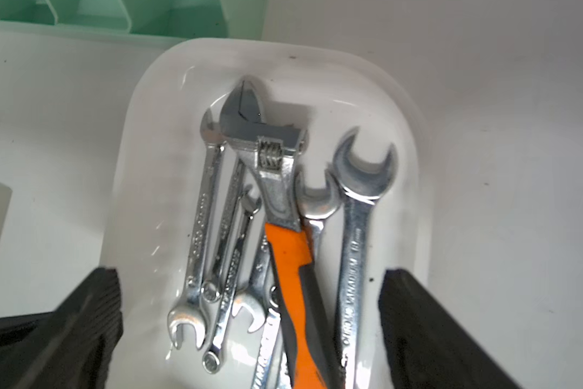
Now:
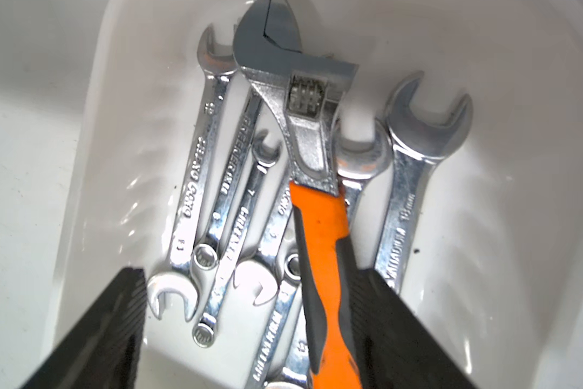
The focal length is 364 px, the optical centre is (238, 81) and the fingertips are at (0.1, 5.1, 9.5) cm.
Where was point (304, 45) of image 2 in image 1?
[265, 118]
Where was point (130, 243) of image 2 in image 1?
[154, 279]
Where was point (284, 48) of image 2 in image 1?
[252, 122]
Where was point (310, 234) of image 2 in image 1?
[279, 263]
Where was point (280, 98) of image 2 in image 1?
[254, 158]
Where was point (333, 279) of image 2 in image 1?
[299, 300]
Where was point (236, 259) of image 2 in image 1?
[233, 292]
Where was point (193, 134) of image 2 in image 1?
[199, 191]
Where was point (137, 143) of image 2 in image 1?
[155, 199]
